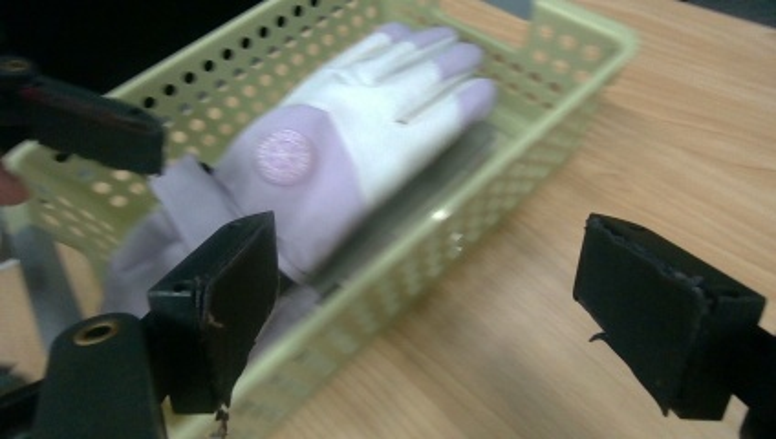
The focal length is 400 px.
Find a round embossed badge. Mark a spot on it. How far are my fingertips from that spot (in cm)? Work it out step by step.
Where the fingertips would meet: pixel (418, 242), depth ≈ 11.2 cm
Round embossed badge: pixel (284, 150), depth ≈ 20.1 cm
Ahead = object depth - fingertip depth = 20.1 - 11.2 = 8.9 cm
Right of the fingertips ≈ -6.1 cm
Down from the fingertips ≈ -4.1 cm
Straight-line distance = √(ahead² + right² + down²) = √(8.9² + (-6.1)² + (-4.1)²) = 11.5 cm
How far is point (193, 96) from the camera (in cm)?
27.4
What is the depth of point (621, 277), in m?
0.082
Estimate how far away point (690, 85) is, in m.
0.280
